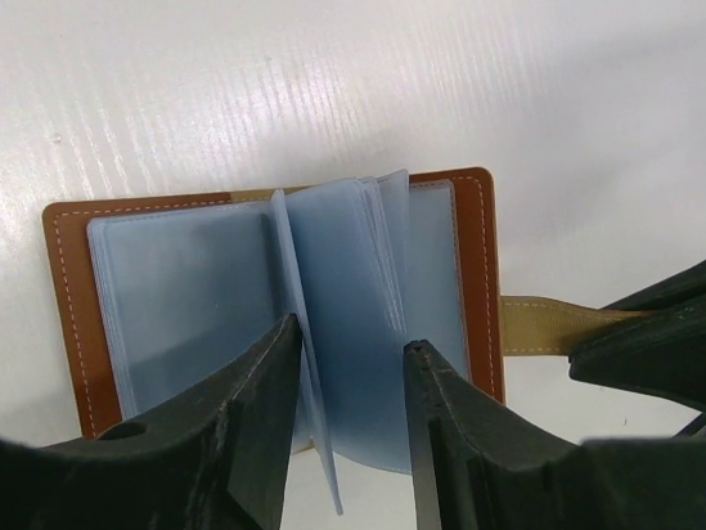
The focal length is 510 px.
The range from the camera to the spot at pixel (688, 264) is 32.1 cm.
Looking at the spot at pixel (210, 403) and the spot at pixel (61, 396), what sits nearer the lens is the spot at pixel (210, 403).
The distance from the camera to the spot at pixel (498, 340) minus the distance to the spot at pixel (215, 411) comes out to 6.7 cm.
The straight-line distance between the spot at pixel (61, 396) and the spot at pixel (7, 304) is 3.3 cm.
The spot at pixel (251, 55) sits 18.4 cm from the camera.
